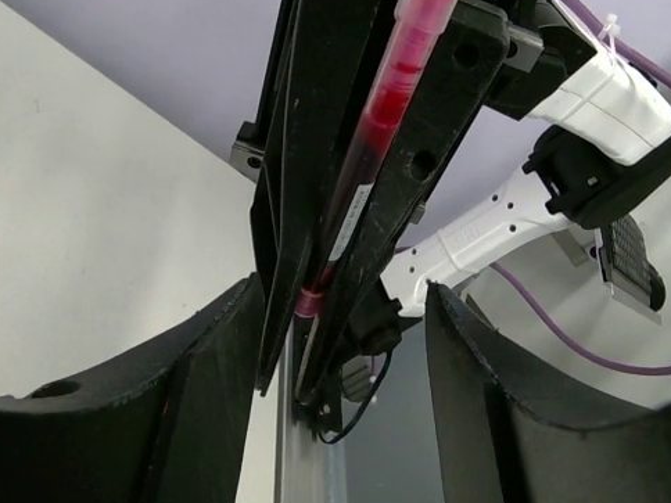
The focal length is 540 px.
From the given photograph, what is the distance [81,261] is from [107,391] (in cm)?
46.9

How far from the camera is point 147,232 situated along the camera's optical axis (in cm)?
58.1

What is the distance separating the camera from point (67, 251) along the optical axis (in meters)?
0.49

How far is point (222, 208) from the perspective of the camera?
70.1cm

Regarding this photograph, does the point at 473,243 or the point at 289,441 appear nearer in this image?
the point at 473,243

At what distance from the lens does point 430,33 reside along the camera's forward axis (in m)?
0.12

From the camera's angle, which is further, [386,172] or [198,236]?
[198,236]

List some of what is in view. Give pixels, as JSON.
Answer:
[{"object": "purple cable", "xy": [667, 372]}]

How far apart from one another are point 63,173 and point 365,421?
1.461ft

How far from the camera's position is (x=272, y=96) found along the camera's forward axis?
194 millimetres

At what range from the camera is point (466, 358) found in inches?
3.70

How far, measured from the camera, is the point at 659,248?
3.679 feet

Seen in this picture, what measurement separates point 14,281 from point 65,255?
5.4 centimetres

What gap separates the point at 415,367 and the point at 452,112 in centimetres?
74.3

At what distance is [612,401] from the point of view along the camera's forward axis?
0.07 meters

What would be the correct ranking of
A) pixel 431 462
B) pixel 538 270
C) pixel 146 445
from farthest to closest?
pixel 538 270, pixel 431 462, pixel 146 445

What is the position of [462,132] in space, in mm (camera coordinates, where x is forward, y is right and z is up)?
(160, 38, 36)

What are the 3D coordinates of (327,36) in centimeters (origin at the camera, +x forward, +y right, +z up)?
(14.5, -0.2, 5.8)
